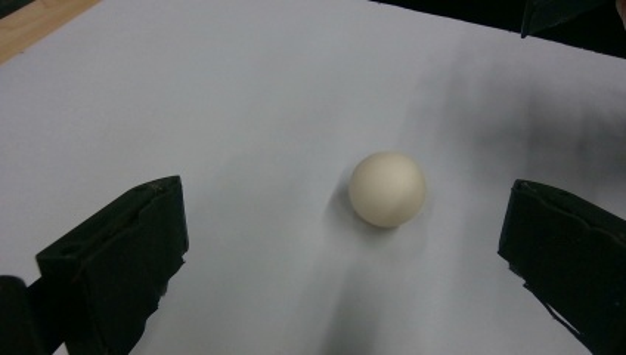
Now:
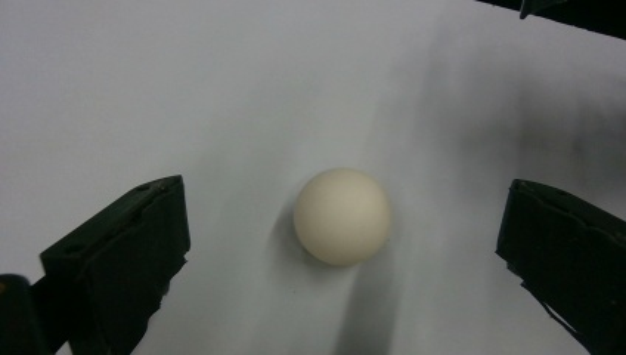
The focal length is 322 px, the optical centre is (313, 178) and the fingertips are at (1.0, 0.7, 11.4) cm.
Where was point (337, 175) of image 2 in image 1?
[383, 157]
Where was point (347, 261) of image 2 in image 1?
[390, 224]
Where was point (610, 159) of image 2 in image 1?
[611, 158]
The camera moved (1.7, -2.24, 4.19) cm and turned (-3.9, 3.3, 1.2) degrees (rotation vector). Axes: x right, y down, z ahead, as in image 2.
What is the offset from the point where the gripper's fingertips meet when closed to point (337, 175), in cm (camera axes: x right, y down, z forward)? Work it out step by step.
Same point in image 1: (383, 157)
Lens distortion: small
Corrected for the turn = (383, 157) rotated by (3.9, -3.3, -1.2) degrees = (364, 134)
Disparity in y = 134 - 175 = -41 px
Pixels from centre = 134 - 178 = -44 px
Depth = (focal length * move down - pixels from centre * move ahead) / disparity = (322 * (-2.24) - (-44) * 4.19) / (-41) = (-721.28 - (-184.36)) / (-41) = -536.92 / (-41) = 13.1 cm
Right of the camera = (x - centre x) * depth / focal length = (337 - 313) * 13.1 / 322 = 1.0 cm
Down from the camera = (y - centre y) * depth / focal length = (175 - 178) * 13.1 / 322 = -0.1 cm
Offset = (right, down, depth) - fingertips = (1.0, -0.1, 13.1) - (1.0, 0.7, 11.4) = (0.0, -0.8, 1.7) cm
Would closing now pinch that exact spot? no
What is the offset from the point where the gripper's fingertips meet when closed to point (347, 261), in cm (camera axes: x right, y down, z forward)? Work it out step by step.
Same point in image 1: (390, 224)
Lens distortion: small
Corrected for the turn = (390, 224) rotated by (3.9, -3.3, -1.2) degrees = (371, 200)
Disparity in y = 200 - 261 = -61 px
Pixels from centre = 200 - 178 = 22 px
Depth = (focal length * move down - pixels from centre * move ahead) / disparity = (322 * (-2.24) - 22 * 4.19) / (-61) = (-721.28 - 92.18) / (-61) = -813.46 / (-61) = 13.3 cm
Right of the camera = (x - centre x) * depth / focal length = (347 - 313) * 13.3 / 322 = 1.4 cm
Down from the camera = (y - centre y) * depth / focal length = (261 - 178) * 13.3 / 322 = 3.4 cm
Offset = (right, down, depth) - fingertips = (1.4, 3.4, 13.3) - (1.0, 0.7, 11.4) = (0.4, 2.7, 1.9) cm
Would closing now pinch that exact spot? no
